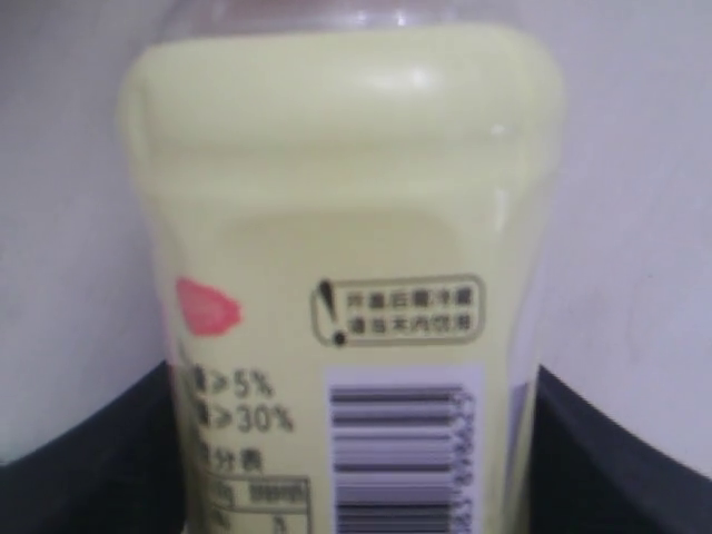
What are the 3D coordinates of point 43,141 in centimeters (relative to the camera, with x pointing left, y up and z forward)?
(6.6, 2.1, 11.7)

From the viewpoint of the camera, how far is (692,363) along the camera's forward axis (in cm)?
13.8

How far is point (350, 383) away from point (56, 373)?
0.100 meters

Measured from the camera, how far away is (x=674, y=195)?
12.5 cm

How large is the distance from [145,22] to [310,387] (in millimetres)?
85

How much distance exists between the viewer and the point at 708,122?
120mm

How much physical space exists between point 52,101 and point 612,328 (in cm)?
13.6

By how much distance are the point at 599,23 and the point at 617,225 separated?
0.044m

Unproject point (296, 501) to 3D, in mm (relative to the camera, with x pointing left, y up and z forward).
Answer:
(7, -31, 66)

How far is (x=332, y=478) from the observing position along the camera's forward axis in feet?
0.222

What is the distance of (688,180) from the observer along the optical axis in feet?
0.406

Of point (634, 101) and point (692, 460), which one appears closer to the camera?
point (634, 101)

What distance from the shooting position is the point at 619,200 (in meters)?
0.125

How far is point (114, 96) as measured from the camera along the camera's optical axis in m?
0.115

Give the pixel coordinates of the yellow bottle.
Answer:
(345, 224)

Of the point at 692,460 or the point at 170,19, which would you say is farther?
the point at 692,460

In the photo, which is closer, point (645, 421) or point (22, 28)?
point (22, 28)

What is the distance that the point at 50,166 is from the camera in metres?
0.119
